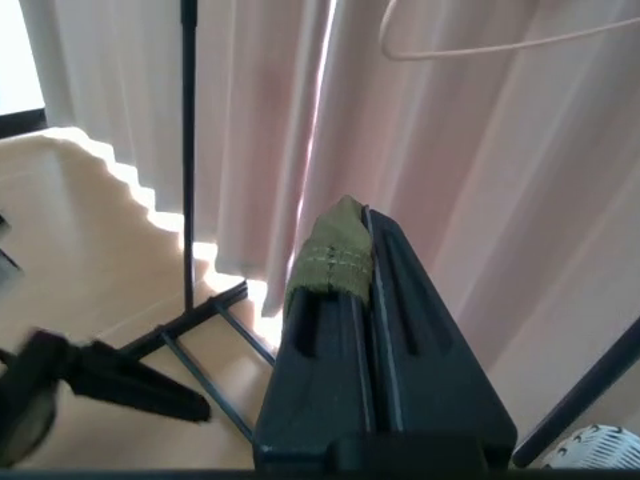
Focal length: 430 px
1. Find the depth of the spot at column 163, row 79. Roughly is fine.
98 centimeters.
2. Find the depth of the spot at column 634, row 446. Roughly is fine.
57 centimeters.
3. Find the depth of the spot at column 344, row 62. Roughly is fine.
64 centimeters.
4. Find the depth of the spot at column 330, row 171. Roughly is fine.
77 centimeters.
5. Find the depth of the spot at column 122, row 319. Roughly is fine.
108 centimeters.
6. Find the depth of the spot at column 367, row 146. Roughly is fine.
72 centimeters.
